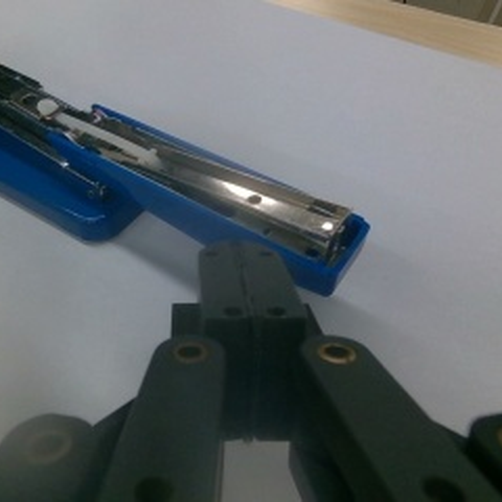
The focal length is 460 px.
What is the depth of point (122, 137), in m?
0.16
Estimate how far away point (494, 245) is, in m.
0.17
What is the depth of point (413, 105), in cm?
22.4
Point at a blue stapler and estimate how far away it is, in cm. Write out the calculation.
Pixel: (84, 166)
Edge pixels: (94, 240), (145, 125)
Apparent size = √((145 - 94)² + (240 - 125)²) = 126 px
Real size ≈ 4.6 cm
Depth = focal length · real size / apparent size = 460 · 4.6 / 126 = 16.8 cm
